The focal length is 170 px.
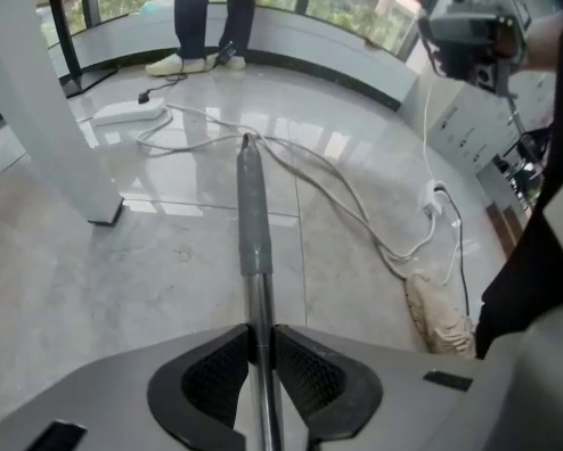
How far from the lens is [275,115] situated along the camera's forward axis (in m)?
0.471

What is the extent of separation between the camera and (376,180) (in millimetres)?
419

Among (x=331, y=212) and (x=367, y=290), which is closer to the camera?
(x=367, y=290)

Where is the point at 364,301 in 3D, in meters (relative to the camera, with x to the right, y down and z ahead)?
(0.126, 0.109, 0.233)

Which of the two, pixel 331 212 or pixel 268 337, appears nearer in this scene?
pixel 268 337

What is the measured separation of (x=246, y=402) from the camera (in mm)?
130

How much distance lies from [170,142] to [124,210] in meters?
0.187

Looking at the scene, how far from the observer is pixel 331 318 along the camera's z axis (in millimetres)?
207

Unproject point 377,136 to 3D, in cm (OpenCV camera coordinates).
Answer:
(38.5, -35.7, 62.5)

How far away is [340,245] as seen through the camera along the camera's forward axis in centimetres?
27.4

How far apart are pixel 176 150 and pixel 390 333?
0.502 m

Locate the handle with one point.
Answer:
[252,218]

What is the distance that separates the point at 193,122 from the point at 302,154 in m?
0.279

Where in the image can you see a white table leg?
[50, 104]

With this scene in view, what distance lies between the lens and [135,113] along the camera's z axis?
12.41 inches

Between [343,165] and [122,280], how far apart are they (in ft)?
1.583

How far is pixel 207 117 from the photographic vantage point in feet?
1.283

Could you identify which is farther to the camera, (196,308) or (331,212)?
(331,212)

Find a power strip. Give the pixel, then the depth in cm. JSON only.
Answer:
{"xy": [131, 115], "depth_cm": 31.6}

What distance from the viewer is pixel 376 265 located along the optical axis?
0.274 meters
